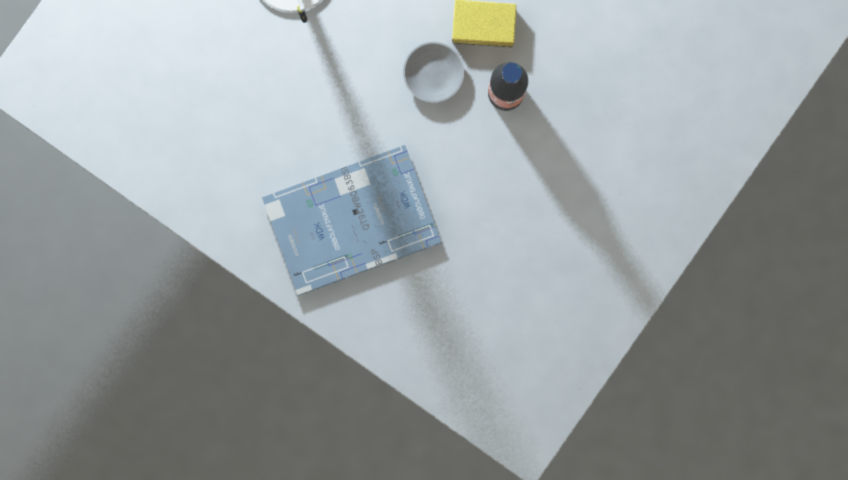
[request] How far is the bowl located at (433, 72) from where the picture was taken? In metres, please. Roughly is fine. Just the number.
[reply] 3.2
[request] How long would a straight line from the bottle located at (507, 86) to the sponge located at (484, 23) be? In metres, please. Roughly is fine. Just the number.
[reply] 0.2
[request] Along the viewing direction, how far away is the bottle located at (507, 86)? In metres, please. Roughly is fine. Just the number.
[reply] 3.0
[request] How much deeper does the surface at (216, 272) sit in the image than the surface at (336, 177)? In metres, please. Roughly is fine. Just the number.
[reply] 0.7
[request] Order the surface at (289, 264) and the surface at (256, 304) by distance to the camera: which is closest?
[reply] surface at (289, 264)
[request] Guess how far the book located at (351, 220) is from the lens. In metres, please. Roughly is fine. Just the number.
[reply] 3.2
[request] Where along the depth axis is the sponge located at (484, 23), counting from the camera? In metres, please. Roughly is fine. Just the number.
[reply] 3.2
